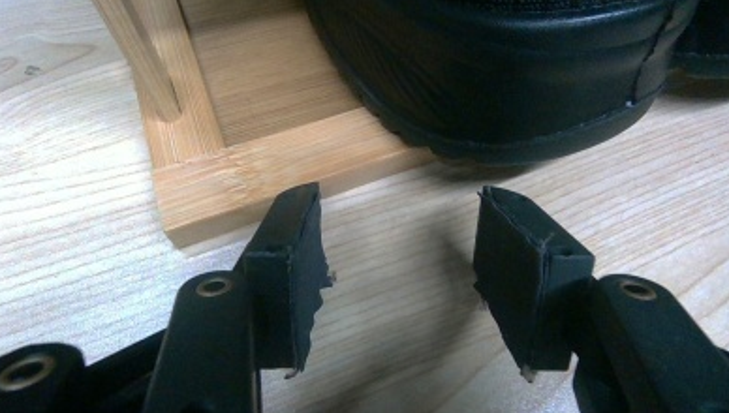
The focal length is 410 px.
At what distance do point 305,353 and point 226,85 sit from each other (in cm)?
9.5

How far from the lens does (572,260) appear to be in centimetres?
6.7

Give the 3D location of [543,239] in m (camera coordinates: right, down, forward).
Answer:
(0.031, 0.006, 0.071)

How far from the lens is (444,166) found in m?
0.126

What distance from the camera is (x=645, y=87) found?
94 mm

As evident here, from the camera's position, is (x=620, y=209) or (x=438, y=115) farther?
(x=620, y=209)

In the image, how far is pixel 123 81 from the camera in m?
0.139

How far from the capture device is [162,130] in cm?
11.8

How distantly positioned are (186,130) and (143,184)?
0.068 feet

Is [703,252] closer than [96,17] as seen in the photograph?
Yes

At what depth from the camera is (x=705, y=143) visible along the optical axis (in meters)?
0.135

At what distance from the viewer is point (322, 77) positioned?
0.137m

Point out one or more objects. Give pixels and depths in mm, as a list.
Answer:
- black shoe (517, 66): 82 mm

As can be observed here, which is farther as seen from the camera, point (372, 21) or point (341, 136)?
point (341, 136)

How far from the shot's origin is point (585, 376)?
0.064 m

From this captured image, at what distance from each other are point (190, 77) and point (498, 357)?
0.396 ft

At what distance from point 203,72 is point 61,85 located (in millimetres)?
50

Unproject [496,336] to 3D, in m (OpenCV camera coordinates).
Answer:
(0.033, 0.032, 0.101)
